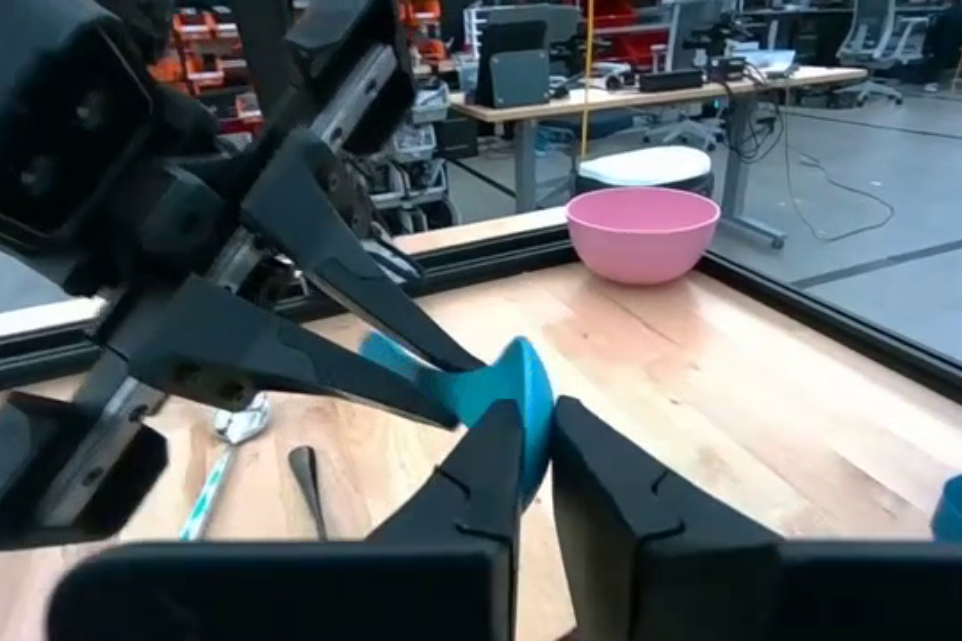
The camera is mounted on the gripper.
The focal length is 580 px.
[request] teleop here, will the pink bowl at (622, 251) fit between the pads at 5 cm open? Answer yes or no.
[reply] no
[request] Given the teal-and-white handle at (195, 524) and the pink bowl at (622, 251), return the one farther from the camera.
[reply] the pink bowl
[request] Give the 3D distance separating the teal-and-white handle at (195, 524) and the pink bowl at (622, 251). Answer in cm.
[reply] 41 cm
